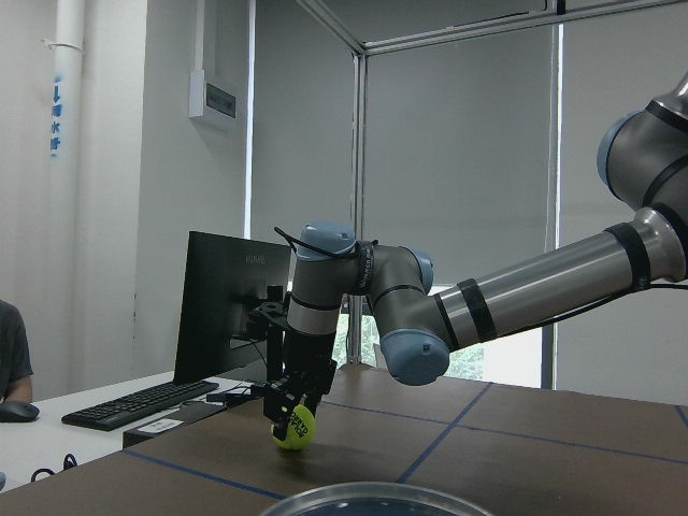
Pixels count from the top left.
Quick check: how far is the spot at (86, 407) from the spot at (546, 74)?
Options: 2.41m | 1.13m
2.41m
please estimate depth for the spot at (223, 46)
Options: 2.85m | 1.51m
2.85m
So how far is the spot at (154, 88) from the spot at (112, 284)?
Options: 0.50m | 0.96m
0.96m
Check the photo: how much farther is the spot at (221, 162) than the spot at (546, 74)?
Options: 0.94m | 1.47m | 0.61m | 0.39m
0.39m
